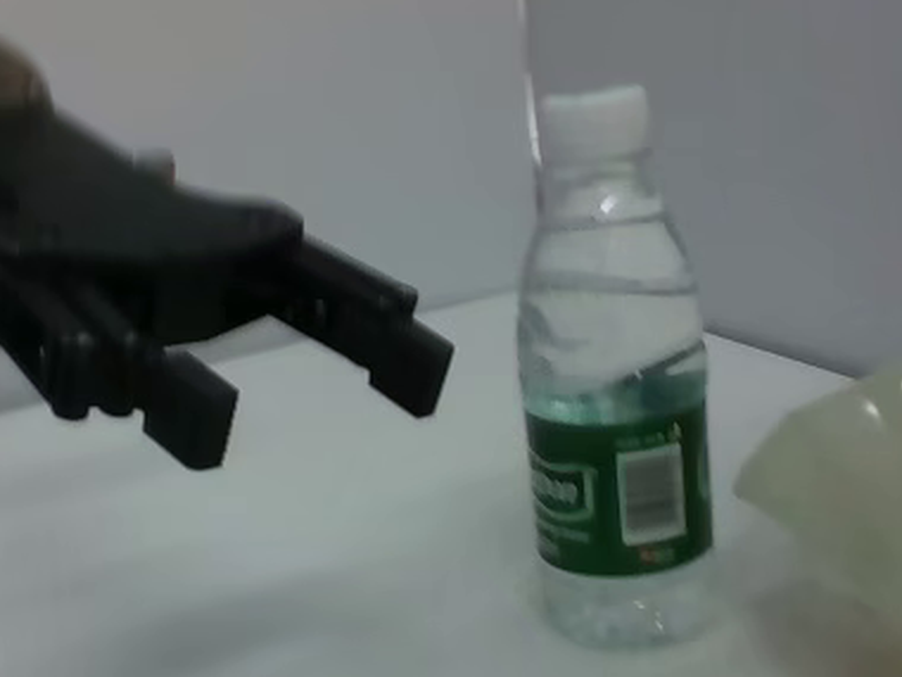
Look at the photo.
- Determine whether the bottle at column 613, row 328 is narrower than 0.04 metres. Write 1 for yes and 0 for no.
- 0
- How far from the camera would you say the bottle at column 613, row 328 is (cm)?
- 43.4 centimetres
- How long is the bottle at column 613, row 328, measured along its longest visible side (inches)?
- 6.8 inches
